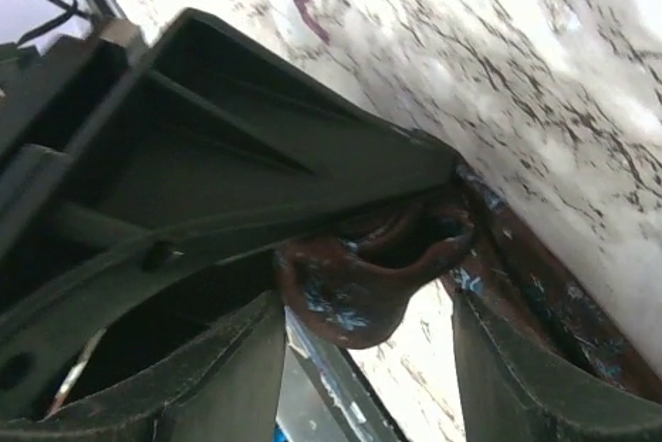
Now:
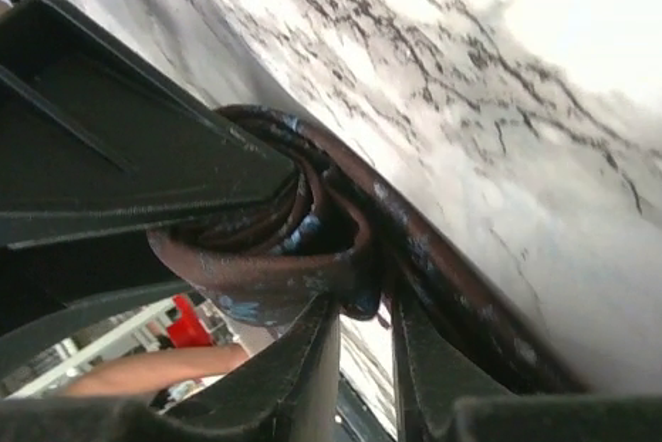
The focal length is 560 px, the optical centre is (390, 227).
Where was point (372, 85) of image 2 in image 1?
[567, 180]
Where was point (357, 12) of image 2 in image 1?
[575, 121]
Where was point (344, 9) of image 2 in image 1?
[560, 116]
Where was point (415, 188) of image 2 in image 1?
[583, 265]
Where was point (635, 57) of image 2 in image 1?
out of view
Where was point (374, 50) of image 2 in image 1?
[582, 153]
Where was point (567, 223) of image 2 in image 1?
out of view
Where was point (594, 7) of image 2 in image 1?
out of view
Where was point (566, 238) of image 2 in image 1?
out of view
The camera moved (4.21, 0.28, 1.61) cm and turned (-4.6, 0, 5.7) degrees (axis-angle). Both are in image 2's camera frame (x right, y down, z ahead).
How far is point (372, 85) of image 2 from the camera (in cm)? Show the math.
Same point in image 1: (567, 180)
Lens distortion: small
Without the rotation = (567, 180) rotated by (4.6, 0, -5.7) degrees = (561, 117)
Shift in x = 561 - 372 = 189 px
Pixels from centre = 561 - 390 = 171 px
Depth = (focal length * move right - pixels from centre * move ahead) / shift = (560 * 4.21 - 171 * 1.61) / 189 = (2357.6 - 275.31) / 189 = 2082.29 / 189 = 11.0 cm
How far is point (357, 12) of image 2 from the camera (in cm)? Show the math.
Same point in image 1: (575, 121)
Lens distortion: small
Without the rotation = (575, 121) rotated by (4.6, 0, -5.7) degrees = (565, 55)
Shift in x = 565 - 357 = 208 px
Pixels from centre = 565 - 390 = 175 px
Depth = (focal length * move right - pixels from centre * move ahead) / shift = (560 * 4.21 - 175 * 1.61) / 208 = (2357.6 - 281.75) / 208 = 2075.85 / 208 = 10.0 cm
